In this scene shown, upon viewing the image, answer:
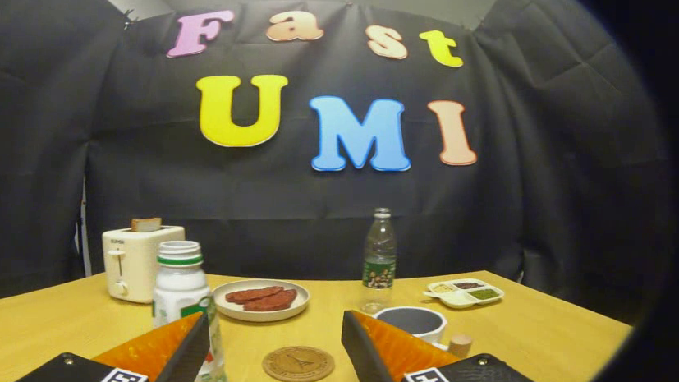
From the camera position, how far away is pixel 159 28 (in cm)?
79.0

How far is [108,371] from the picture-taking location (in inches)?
1.72

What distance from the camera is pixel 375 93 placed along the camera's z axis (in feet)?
3.077

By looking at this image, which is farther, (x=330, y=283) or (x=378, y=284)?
(x=330, y=283)

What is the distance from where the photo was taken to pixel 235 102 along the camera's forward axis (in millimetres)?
830

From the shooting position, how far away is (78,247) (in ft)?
2.005

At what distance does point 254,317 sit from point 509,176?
1095 mm

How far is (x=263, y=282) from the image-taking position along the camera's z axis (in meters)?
0.529

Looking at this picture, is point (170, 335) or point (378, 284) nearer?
point (170, 335)

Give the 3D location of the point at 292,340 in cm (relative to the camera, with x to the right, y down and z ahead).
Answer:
(-5.7, 24.5, 32.7)

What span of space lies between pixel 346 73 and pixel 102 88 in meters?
1.006

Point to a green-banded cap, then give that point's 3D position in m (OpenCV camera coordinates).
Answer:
(179, 255), at (-0.122, 0.056, 0.176)

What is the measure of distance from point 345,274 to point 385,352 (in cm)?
77.1

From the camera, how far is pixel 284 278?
31.16 inches

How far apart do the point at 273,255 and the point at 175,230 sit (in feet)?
1.159

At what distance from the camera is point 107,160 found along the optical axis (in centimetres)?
69.8

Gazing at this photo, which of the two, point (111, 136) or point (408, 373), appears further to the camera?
point (111, 136)

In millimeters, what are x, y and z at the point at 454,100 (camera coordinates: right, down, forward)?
(502, -435, 1011)

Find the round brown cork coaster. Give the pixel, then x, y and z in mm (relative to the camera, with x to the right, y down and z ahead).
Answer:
[298, 364], at (-38, 239, 260)
